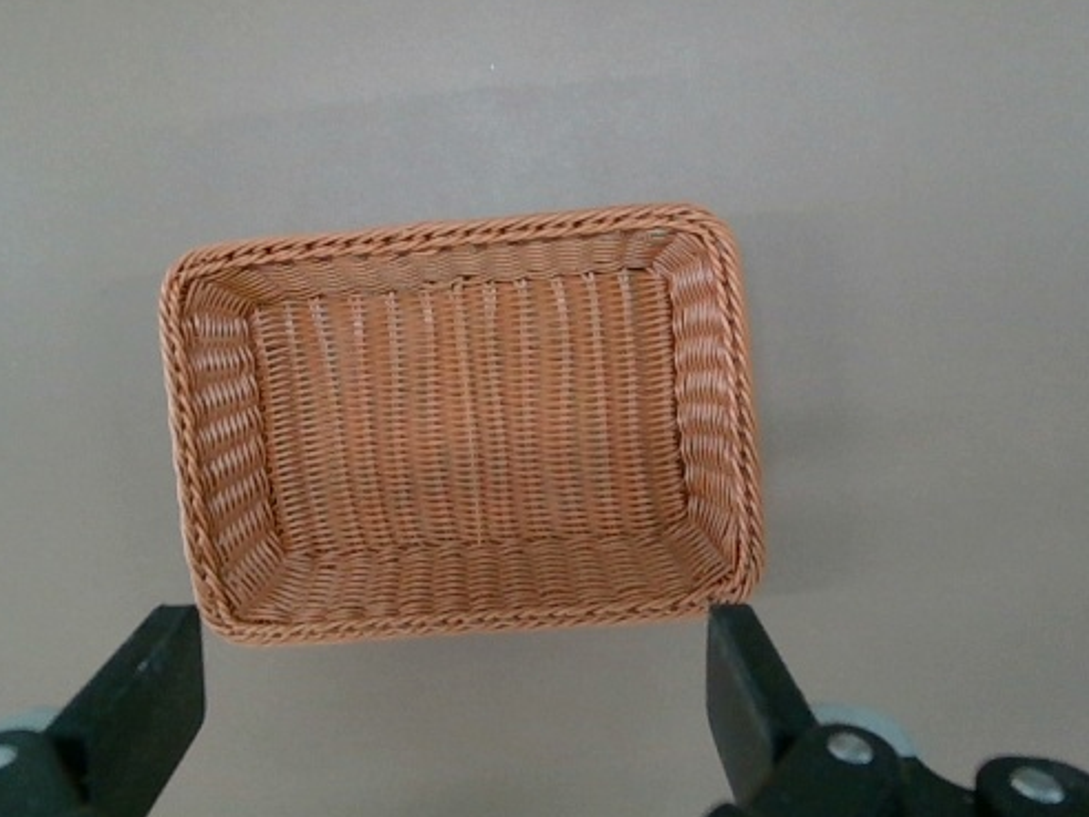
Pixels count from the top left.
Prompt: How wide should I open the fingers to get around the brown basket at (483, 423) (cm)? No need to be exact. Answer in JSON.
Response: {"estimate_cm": 23}

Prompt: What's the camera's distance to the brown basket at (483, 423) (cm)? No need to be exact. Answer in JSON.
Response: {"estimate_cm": 55}

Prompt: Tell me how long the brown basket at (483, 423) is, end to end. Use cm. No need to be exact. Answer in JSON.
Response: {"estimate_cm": 33}

